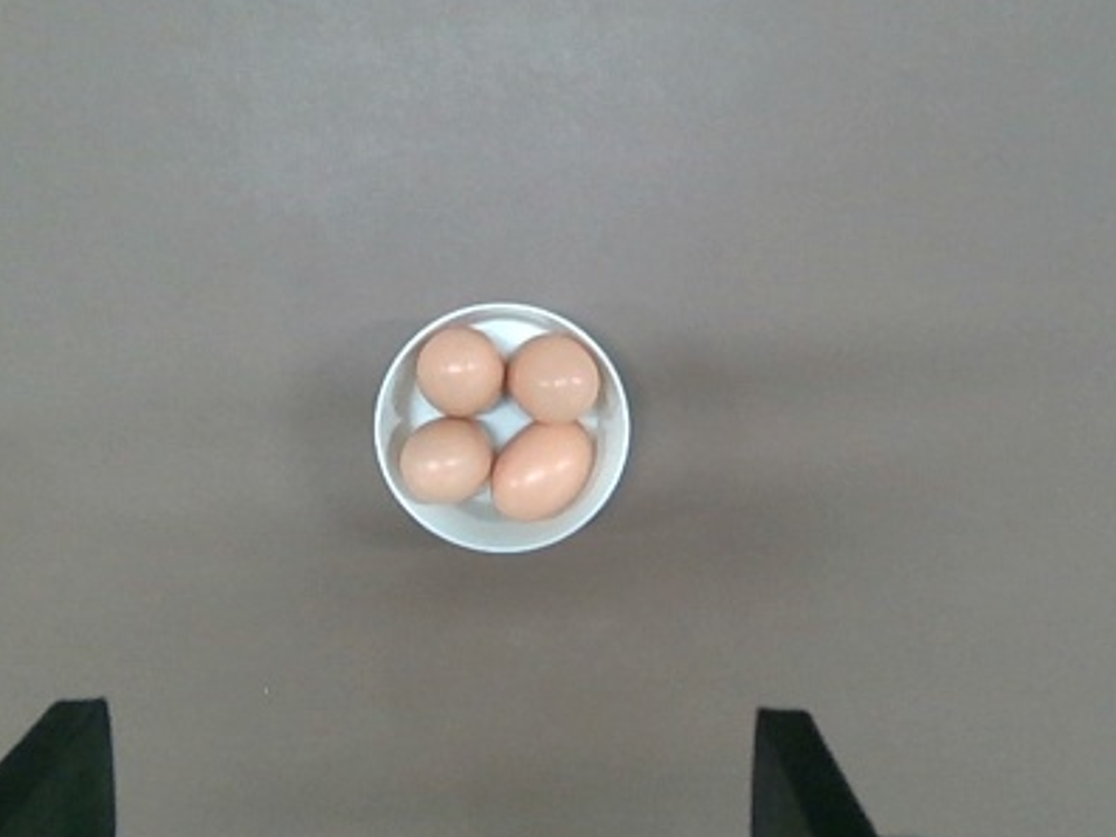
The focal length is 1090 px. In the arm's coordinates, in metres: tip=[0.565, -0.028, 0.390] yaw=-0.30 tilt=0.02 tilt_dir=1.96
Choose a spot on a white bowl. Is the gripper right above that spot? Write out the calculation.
White bowl: at (472, 525)
Going straight down, the gripper lands at: (493, 389)
Error right in the picture ~ -0.012 m
Error up in the picture ~ -0.067 m
Picture right, in the arm's axes = (cos(yaw), sin(yaw)) = (cos(-0.30), sin(-0.30)) = (0.955, -0.296)
Picture up, in the arm's axes = (-sin(yaw), cos(yaw)) = (0.296, 0.955)
Move = error right * picture right + error up * picture up = -0.012 * (0.955, -0.296) + (-0.067) * (0.296, 0.955) = (-0.031, -0.060) m
New position = tip + move = (0.565, -0.028) + (-0.031, -0.060) = (0.534, -0.088) m
Length of the move = sqrt((-0.031)**2 + (-0.060)**2) = 0.068 m
Lined up (within 0.02 m)? 0.068 >= 0.02, so no
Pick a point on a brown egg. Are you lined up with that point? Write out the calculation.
Brown egg: at (542, 469)
Going straight down, the gripper lands at: (493, 389)
Error right in the picture ~ 0.022 m
Error up in the picture ~ -0.038 m
Picture right, in the arm's axes = (cos(yaw), sin(yaw)) = (cos(-0.30), sin(-0.30)) = (0.955, -0.296)
Picture up, in the arm's axes = (-sin(yaw), cos(yaw)) = (0.296, 0.955)
Move = error right * picture right + error up * picture up = 0.022 * (0.955, -0.296) + (-0.038) * (0.296, 0.955) = (0.010, -0.043) m
New position = tip + move = (0.565, -0.028) + (0.010, -0.043) = (0.575, -0.071) m
Length of the move = sqrt(0.010**2 + (-0.043)**2) = 0.044 m
Lined up (within 0.02 m)? 0.044 >= 0.02, so no
